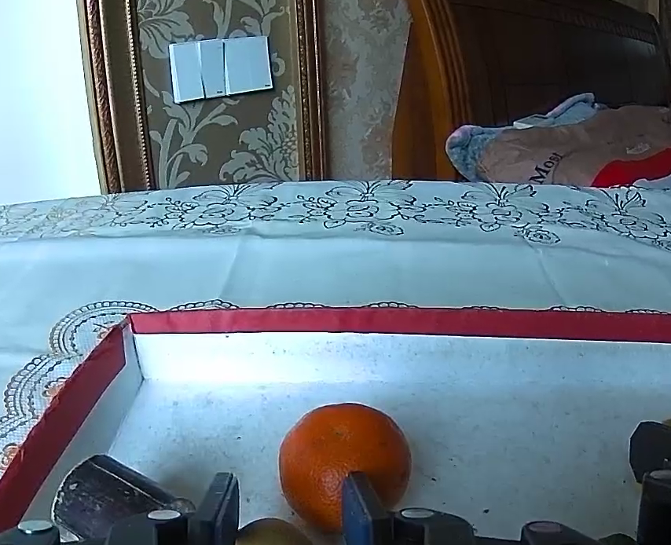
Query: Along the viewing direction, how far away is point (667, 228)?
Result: 0.467 metres
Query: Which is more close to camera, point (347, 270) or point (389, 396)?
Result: point (389, 396)
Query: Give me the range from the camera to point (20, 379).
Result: 0.260 metres
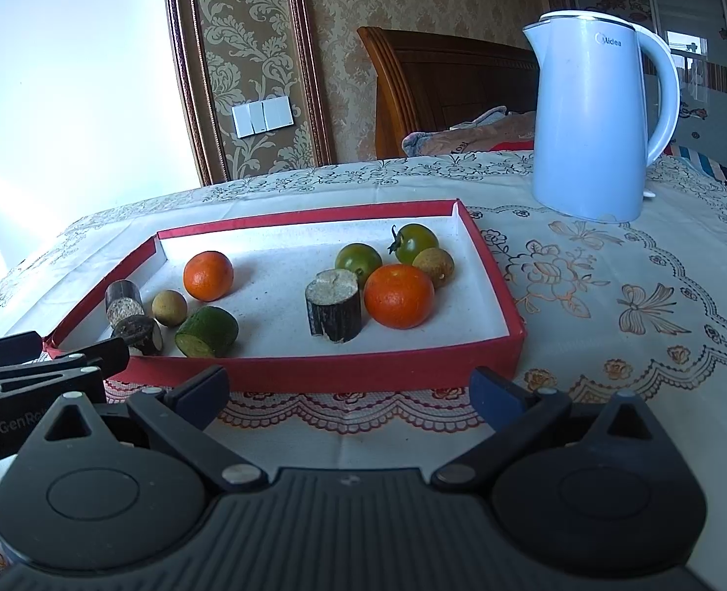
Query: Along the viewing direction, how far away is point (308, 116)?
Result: 0.986 metres
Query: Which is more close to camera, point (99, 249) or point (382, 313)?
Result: point (382, 313)
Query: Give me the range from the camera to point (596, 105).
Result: 0.285 metres
